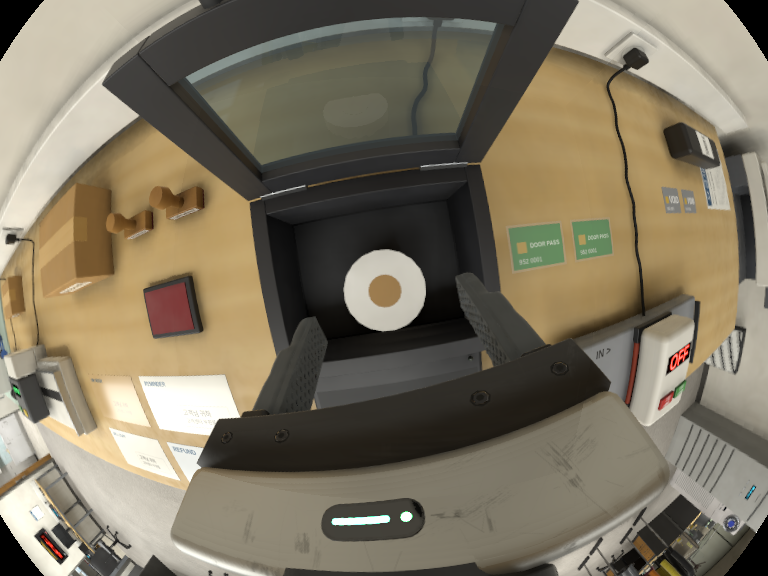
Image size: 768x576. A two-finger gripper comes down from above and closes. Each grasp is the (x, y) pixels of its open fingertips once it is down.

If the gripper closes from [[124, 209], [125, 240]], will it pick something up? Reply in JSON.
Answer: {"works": true}

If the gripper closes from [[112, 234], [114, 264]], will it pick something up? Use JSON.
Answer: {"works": false, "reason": "misses"}

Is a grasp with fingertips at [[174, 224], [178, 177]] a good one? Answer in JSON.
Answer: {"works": true}

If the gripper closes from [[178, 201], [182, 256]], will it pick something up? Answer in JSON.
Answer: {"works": false, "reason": "finger_hits_object"}

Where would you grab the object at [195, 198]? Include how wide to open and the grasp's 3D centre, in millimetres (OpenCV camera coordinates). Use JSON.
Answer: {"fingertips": [[173, 174], [173, 227]], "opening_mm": 72, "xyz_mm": [-270, -112, 256]}

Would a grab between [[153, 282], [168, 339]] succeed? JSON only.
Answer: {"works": true}

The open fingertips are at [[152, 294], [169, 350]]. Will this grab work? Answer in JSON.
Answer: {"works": false, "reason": "finger_hits_object"}

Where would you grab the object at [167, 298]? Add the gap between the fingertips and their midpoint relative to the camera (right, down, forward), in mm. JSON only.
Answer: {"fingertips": [[167, 278], [179, 338]], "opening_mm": 90, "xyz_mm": [-309, 31, 307]}

